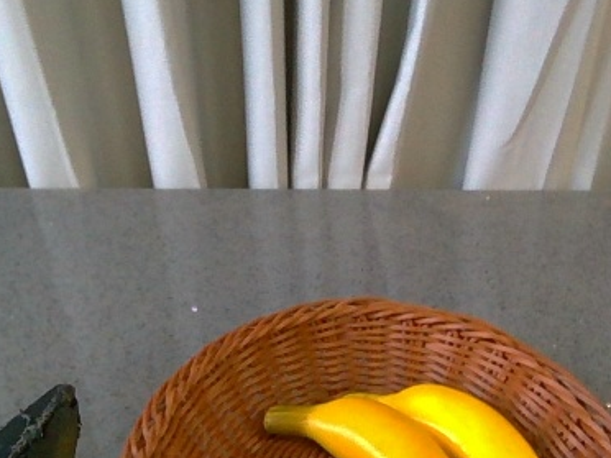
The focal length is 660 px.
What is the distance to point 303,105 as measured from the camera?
60.9cm

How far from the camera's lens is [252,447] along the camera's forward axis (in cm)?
36.1

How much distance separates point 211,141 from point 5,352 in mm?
301

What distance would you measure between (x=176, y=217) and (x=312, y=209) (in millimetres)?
130

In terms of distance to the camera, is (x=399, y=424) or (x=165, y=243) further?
(x=165, y=243)

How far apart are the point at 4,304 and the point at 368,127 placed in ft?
1.168

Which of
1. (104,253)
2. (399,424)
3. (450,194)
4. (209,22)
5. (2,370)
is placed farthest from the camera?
(450,194)

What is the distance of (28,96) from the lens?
0.620 meters

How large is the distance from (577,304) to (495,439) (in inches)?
8.52

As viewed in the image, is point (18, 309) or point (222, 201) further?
point (222, 201)

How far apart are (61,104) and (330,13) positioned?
272 mm

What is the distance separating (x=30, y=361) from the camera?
17.65 inches

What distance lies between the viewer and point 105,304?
0.504 m

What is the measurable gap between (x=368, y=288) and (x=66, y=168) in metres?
0.342

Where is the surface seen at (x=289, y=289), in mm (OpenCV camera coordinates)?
(-13, 49, 520)

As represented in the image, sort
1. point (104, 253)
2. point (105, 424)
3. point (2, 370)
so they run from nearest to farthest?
point (105, 424), point (2, 370), point (104, 253)

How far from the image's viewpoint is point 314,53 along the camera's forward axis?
572 millimetres

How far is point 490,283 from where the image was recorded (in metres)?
0.523

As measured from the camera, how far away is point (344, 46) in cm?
57.4

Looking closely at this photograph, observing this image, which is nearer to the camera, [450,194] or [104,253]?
[104,253]

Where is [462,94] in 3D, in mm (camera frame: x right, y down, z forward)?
(146, -125, 619)

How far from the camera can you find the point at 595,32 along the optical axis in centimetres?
55.0

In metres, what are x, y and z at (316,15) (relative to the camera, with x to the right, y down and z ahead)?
(0.009, -0.177, 0.552)
